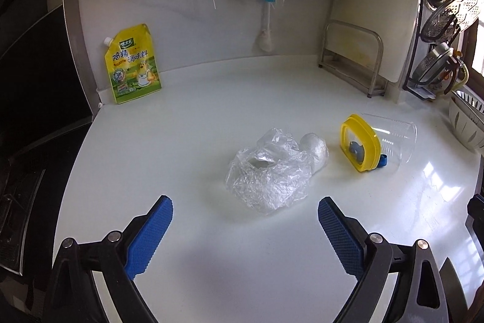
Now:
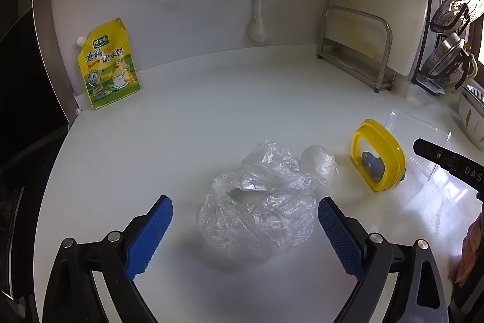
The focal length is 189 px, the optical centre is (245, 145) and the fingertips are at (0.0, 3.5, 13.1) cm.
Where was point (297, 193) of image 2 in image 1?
[297, 164]
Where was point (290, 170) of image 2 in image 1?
[292, 149]
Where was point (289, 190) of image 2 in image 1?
[291, 161]
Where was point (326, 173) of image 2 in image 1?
[319, 152]
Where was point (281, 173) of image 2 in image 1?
[285, 149]
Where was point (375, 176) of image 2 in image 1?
[359, 160]
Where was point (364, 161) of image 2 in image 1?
[351, 148]
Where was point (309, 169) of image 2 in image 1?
[306, 148]
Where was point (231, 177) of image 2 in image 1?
[249, 151]
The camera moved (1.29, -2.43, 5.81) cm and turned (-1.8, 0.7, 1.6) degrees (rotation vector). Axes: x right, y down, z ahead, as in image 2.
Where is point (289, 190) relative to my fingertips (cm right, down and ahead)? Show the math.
Same point in image 1: (291, 161)
Lens distortion: small
Corrected for the turn = (291, 161) rotated by (1.8, -0.7, -1.6) degrees = (289, 154)
Disparity in y = 154 − 190 = -36 px
Pixels from centre = 154 − 145 = 9 px
Depth = (focal length × move down − pixels from centre × move ahead) / disparity = (189 × (-2.43) − 9 × 5.81) / (-36) = (-459.27 − 52.29) / (-36) = -511.56 / (-36) = 14.2 cm
Right of the camera ≈ 3.4 cm
Down from the camera ≈ 3.5 cm
Offset = (right, down, depth) − fingertips = (3.4, 3.5, 14.2) − (0.0, 3.5, 13.1) = (3.4, 0.0, 1.1) cm
If I closed now, would that point be between the fingertips? maybe
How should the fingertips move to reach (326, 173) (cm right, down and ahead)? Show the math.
Same point in image 1: (319, 152)
Lens distortion: small
Corrected for the turn = (319, 152) rotated by (1.8, -0.7, -1.6) degrees = (316, 144)
Disparity in y = 144 − 173 = -29 px
Pixels from centre = 144 − 145 = -1 px
Depth = (focal length × move down − pixels from centre × move ahead) / disparity = (189 × (-2.43) − (-1) × 5.81) / (-29) = (-459.27 − (-5.81)) / (-29) = -453.46 / (-29) = 15.6 cm
Right of the camera ≈ 7.2 cm
Down from the camera ≈ 2.5 cm
Offset = (right, down, depth) − fingertips = (7.2, 2.5, 15.6) − (0.0, 3.5, 13.1) = (7.2, -1.0, 2.5) cm
If I closed now, would that point be between the fingertips? no
